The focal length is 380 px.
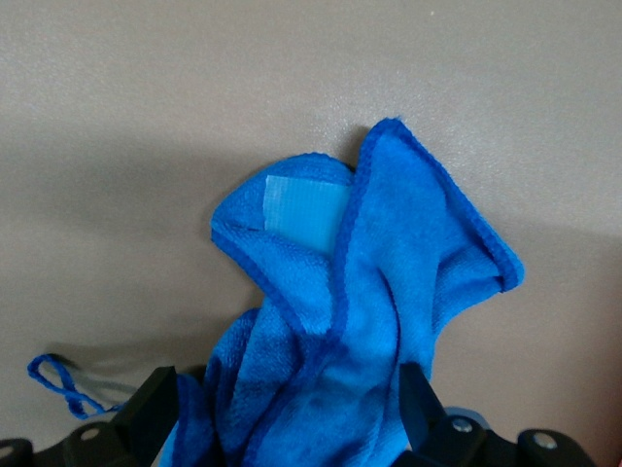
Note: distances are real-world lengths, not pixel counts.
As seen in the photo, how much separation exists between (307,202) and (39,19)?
0.121m

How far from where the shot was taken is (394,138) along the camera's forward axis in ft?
0.488

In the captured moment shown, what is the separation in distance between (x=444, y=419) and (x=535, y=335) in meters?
0.099

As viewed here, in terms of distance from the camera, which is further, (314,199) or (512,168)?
(512,168)

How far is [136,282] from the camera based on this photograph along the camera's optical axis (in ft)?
0.524

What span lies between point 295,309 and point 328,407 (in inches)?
1.49

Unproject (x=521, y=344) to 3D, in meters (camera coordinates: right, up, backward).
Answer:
(0.100, -0.053, -0.180)

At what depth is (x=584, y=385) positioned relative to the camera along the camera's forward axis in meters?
0.187

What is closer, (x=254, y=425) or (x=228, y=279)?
(x=254, y=425)

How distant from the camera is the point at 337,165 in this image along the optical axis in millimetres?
150

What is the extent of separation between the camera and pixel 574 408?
0.188 meters

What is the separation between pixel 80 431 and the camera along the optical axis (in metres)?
0.103

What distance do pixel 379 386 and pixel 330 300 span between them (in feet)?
0.124

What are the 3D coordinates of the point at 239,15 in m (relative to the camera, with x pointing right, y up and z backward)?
(-0.029, 0.085, -0.145)

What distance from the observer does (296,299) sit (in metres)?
0.141

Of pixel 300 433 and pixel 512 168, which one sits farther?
pixel 512 168

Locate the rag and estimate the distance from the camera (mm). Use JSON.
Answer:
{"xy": [360, 321], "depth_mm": 142}

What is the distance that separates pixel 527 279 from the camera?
0.174 metres

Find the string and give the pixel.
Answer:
[60, 381]
